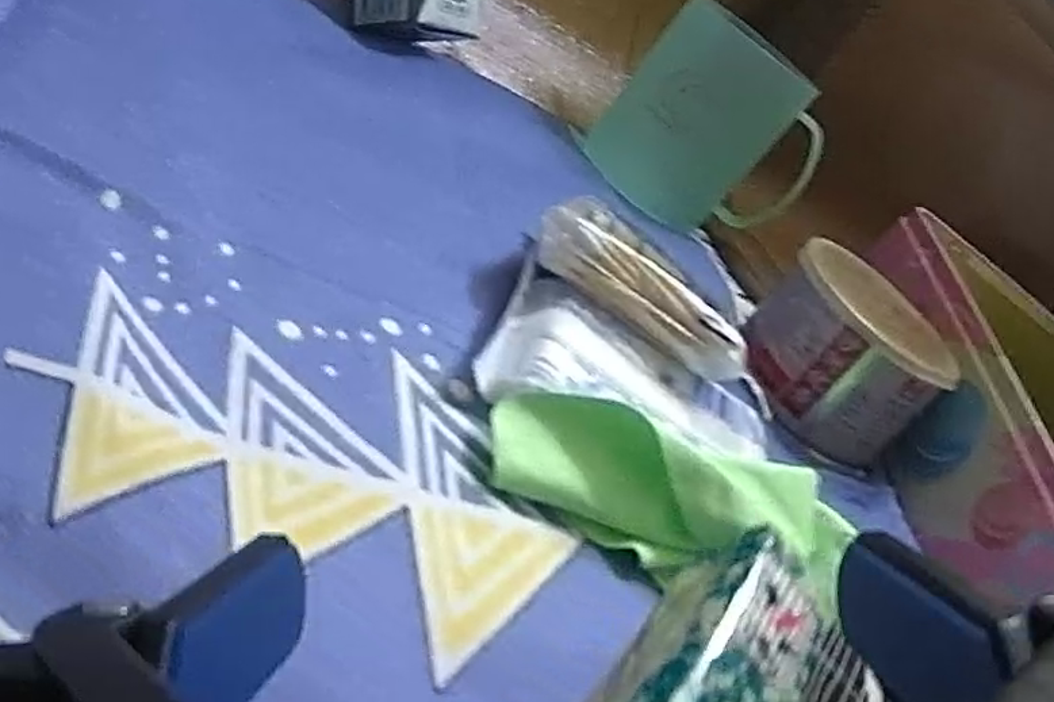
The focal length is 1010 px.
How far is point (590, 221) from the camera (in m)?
0.322
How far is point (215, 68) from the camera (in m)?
0.313
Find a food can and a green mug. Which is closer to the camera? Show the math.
Food can: pixel (842, 357), depth: about 38.0 cm
Green mug: pixel (713, 95), depth: about 47.2 cm
Comparison: 38.0 < 47.2
Closer to the camera: food can
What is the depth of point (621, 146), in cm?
48.6
